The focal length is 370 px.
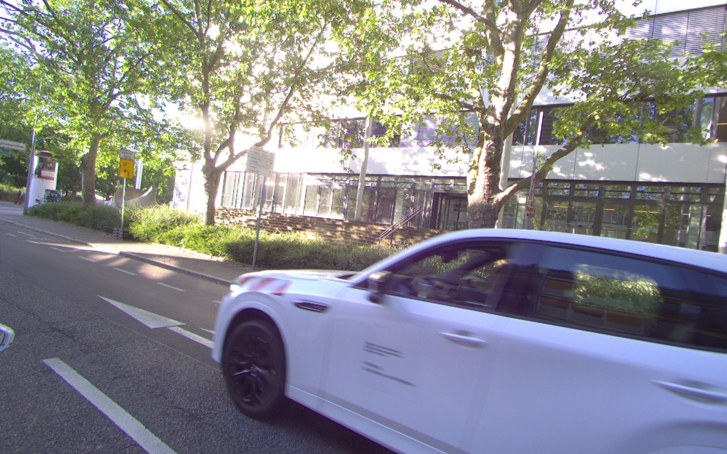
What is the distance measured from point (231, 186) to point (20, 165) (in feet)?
117

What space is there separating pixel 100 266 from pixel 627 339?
35.2 ft

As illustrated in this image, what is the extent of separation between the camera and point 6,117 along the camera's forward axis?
38.7 meters

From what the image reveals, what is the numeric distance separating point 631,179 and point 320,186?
60.4ft

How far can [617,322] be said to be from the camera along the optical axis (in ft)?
9.78

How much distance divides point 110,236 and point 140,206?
2228 millimetres

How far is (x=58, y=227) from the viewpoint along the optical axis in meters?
17.4

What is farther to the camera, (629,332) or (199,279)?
(199,279)

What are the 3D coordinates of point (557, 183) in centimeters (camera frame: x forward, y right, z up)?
(2287, 1174, 314)

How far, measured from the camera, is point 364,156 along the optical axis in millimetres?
20407

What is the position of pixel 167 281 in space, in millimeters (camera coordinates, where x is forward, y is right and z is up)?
(8534, -4513, -971)

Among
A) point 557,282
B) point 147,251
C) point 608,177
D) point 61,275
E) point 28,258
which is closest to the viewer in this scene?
point 557,282

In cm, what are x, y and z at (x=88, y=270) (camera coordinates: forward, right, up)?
(850, -629, -72)

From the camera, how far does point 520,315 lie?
3392 millimetres

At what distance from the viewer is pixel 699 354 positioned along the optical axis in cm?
267

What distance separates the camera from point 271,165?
11.3 m

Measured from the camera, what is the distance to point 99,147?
2029 cm

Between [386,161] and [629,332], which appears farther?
[386,161]

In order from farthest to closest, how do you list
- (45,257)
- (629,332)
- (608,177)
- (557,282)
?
(608,177), (45,257), (629,332), (557,282)

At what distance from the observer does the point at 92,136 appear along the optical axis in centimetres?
1902

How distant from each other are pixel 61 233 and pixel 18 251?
6.70 m

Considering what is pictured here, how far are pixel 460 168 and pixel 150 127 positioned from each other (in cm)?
1775

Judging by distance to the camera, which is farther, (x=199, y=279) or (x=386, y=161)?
(x=386, y=161)
